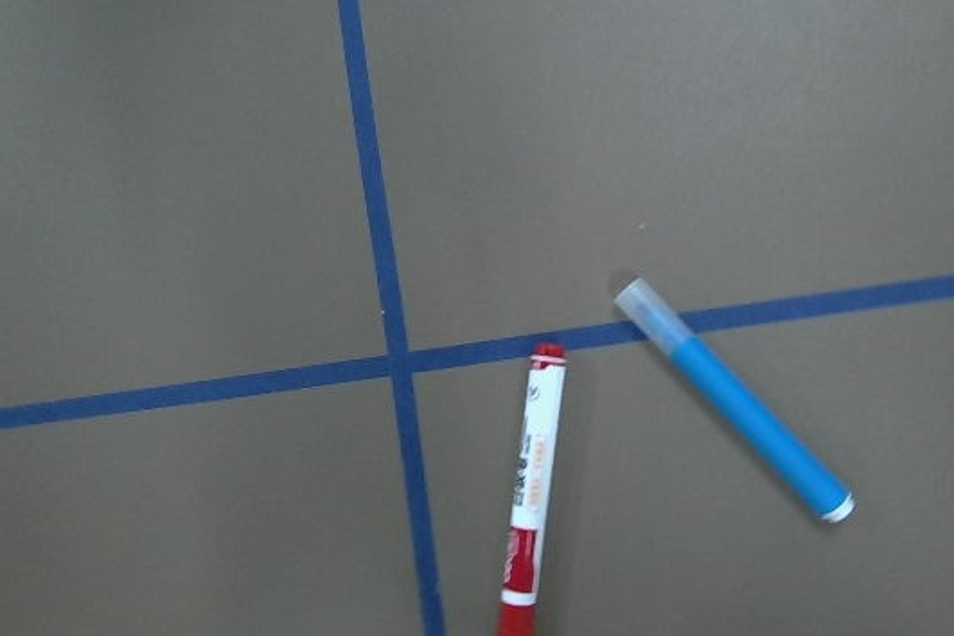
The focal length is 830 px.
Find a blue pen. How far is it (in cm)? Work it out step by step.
Pixel: (638, 300)
Edges: (625, 289), (846, 516)
Span in the image = sqrt((846 - 625)^2 + (516 - 289)^2) = 317 px
Real span ≈ 13.1 cm
Distance from the camera = focal length * real span / span in the image = 830 * 13.1 / 317 = 34.3 cm
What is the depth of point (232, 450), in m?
0.387
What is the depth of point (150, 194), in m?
0.400
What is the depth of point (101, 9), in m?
0.408
